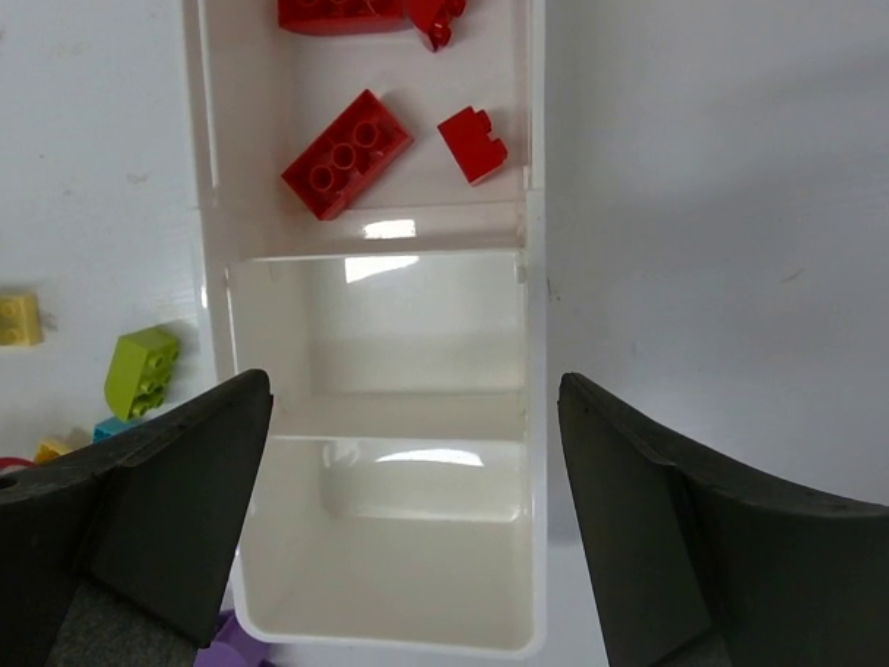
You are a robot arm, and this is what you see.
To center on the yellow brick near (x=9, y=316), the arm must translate left.
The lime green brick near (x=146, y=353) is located 0.23 metres from the end effector's fingertips.
